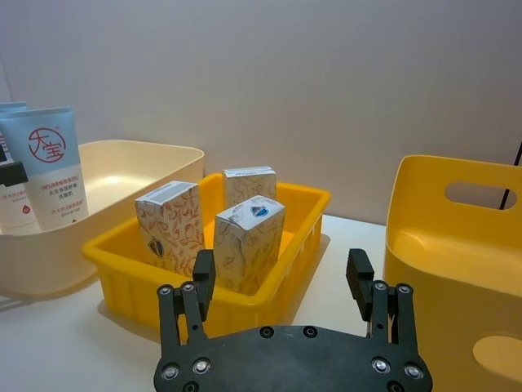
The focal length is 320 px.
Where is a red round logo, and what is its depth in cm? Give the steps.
Position in the image: (46, 142)
Endpoints: (47, 128), (47, 162)
Apparent span = 162 - 128 = 34 px
Real span: about 3.6 cm
Distance from the camera = focal length * real span / apparent span = 320 * 3.6 / 34 = 33.9 cm
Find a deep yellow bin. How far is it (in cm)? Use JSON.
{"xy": [457, 251], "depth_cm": 42.9}
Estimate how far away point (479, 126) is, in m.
0.403
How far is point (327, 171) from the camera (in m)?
0.501
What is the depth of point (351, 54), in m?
0.429
